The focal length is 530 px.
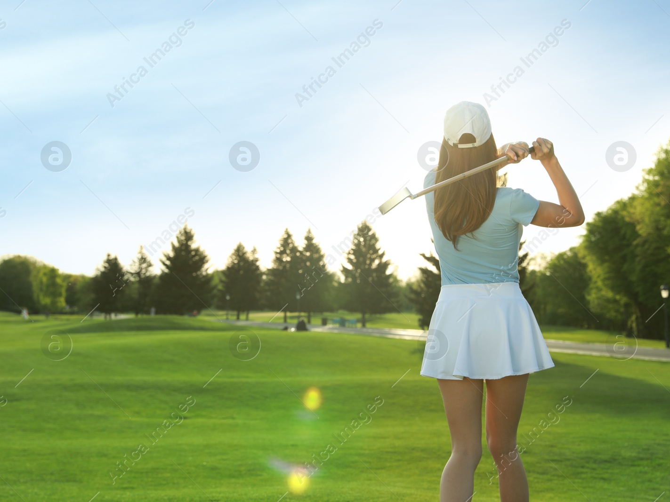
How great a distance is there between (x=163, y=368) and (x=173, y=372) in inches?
37.3

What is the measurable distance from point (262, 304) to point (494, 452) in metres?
69.9

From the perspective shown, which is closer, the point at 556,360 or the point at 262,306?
the point at 556,360

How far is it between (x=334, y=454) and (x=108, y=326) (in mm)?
36879

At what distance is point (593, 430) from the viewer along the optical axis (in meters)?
11.8

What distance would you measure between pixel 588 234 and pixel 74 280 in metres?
60.6

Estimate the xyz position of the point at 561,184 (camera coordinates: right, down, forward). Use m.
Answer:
(1.03, -0.30, 2.43)

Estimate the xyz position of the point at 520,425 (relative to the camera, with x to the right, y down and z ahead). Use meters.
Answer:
(4.67, 4.40, 13.43)

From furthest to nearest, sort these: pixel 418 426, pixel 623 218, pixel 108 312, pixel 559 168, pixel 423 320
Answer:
pixel 108 312 > pixel 623 218 > pixel 423 320 > pixel 418 426 > pixel 559 168

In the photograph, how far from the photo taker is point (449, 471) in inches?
93.4

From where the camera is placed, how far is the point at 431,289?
108 feet

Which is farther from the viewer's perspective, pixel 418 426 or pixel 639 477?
pixel 418 426

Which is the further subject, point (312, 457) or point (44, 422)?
point (44, 422)

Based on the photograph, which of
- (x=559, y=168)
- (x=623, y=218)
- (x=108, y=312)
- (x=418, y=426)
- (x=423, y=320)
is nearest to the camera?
(x=559, y=168)

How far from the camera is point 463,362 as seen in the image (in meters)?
2.32

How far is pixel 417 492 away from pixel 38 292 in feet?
204

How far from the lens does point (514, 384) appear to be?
234 centimetres

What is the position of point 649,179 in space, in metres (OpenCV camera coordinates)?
(24.22, -5.55, 40.94)

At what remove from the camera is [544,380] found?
69.0 feet

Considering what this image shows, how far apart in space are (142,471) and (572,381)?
17.6m

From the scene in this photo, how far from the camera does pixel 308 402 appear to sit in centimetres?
1702

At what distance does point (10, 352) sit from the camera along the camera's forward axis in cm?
2546

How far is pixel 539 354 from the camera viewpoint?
240cm
